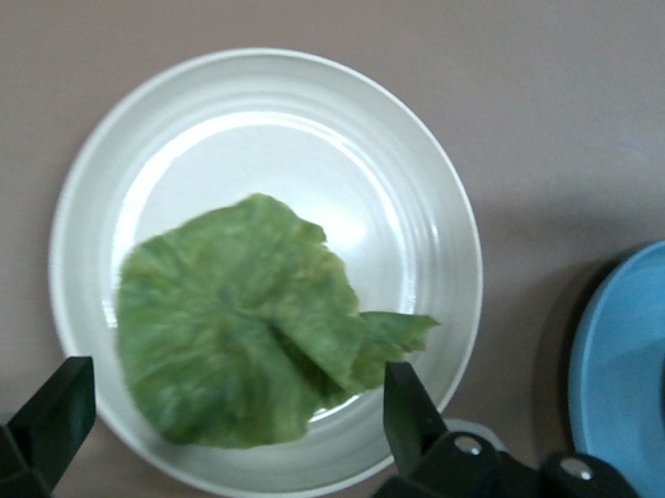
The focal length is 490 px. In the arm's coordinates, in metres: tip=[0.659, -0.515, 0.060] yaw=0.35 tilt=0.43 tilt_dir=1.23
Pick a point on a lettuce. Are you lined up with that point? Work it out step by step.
Lettuce: at (234, 327)
Going straight down, the gripper lands at: (214, 370)
Error right in the image ≈ 0.008 m
Error up in the image ≈ 0.019 m
Image right, in the arm's axes = (cos(yaw), sin(yaw)) = (cos(0.35), sin(0.35)) = (0.939, 0.343)
Image up, in the arm's axes = (-sin(yaw), cos(yaw)) = (-0.343, 0.939)
Move = error right × image right + error up × image up = 0.008 × (0.939, 0.343) + 0.019 × (-0.343, 0.939) = (0.001, 0.021) m
New position = tip + move = (0.659, -0.515) + (0.001, 0.021) = (0.660, -0.494) m
Length of the move = √(0.001² + 0.021²) = 0.021 m
Lined up (within 0.02 m)? 0.021 ≥ 0.02, so no
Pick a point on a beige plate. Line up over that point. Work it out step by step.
Beige plate: at (243, 116)
Going straight down, the gripper lands at: (214, 370)
Error right in the image ≈ 0.014 m
Error up in the image ≈ 0.120 m
Image right, in the arm's axes = (cos(yaw), sin(yaw)) = (cos(0.35), sin(0.35)) = (0.939, 0.343)
Image up, in the arm's axes = (-sin(yaw), cos(yaw)) = (-0.343, 0.939)
Move = error right × image right + error up × image up = 0.014 × (0.939, 0.343) + 0.120 × (-0.343, 0.939) = (-0.028, 0.117) m
New position = tip + move = (0.659, -0.515) + (-0.028, 0.117) = (0.631, -0.398) m
Length of the move = √((-0.028)² + 0.117²) = 0.120 m
Lined up before moving (within 0.02 m)? 0.120 ≥ 0.02, so no
